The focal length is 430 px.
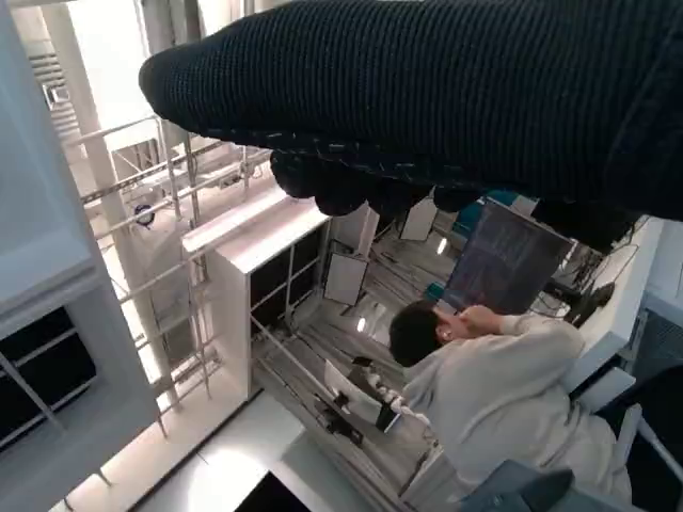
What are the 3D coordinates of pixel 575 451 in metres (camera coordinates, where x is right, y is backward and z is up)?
(0.499, -0.904, -0.418)

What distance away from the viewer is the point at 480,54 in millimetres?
58

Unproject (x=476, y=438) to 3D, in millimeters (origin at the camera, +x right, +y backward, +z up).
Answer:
(315, -987, -426)

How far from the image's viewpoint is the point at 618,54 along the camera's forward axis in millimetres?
50

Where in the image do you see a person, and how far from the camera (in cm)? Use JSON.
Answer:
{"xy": [491, 385], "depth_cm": 99.8}

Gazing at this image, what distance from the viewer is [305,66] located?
0.226ft

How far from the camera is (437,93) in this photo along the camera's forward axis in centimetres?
6.2

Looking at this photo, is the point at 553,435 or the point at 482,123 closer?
the point at 482,123

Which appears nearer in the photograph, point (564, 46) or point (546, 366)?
point (564, 46)

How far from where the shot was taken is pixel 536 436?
3.051ft

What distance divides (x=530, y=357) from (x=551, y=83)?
1.053 meters

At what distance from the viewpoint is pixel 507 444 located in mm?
946

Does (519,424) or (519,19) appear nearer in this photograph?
(519,19)

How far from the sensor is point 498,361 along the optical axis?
1006 millimetres

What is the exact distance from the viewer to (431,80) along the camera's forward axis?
62 mm

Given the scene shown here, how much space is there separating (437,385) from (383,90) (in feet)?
3.562

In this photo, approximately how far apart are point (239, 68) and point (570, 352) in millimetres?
1092
